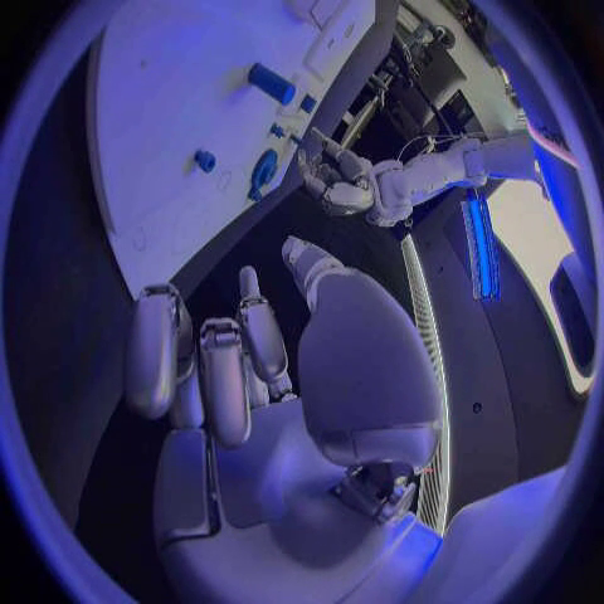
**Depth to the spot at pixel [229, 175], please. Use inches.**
7.3 in

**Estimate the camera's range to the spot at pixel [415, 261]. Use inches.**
79.6 in

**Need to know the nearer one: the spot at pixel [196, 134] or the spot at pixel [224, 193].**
the spot at pixel [196, 134]

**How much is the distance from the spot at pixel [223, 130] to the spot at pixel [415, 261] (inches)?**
102.5 in

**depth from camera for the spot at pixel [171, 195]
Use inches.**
4.4 in

